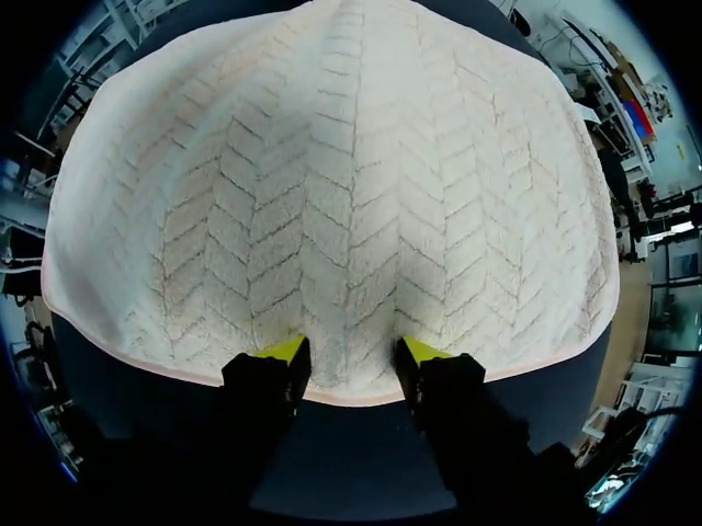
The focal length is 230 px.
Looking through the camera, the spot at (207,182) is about 11 centimeters away.
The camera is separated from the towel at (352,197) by 11 centimeters.
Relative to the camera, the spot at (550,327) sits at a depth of 11 centimeters.
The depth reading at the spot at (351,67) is 12 centimeters.
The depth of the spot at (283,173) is 11 centimeters.
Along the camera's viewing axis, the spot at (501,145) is 12 centimeters out.
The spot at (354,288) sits 11 centimeters from the camera.
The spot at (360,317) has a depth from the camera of 11 centimeters.
